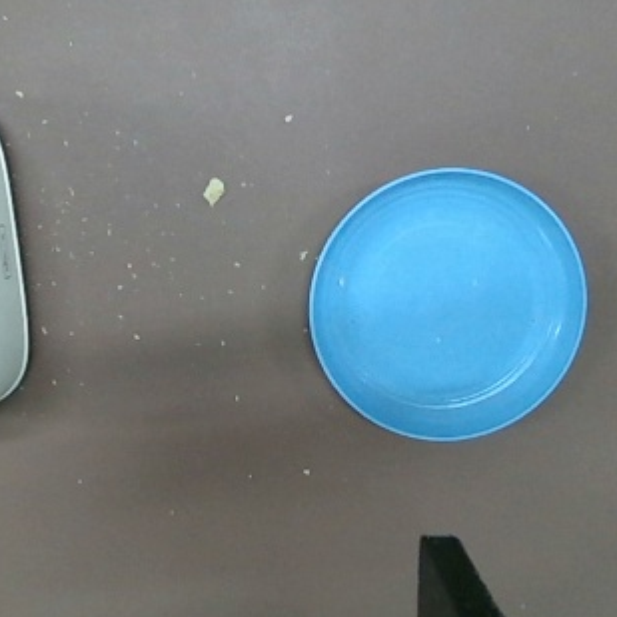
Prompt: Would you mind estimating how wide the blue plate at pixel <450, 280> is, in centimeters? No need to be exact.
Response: 20 cm, roughly.

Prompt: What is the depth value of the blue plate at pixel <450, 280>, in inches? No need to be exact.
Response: It's roughly 22 in from the lens.

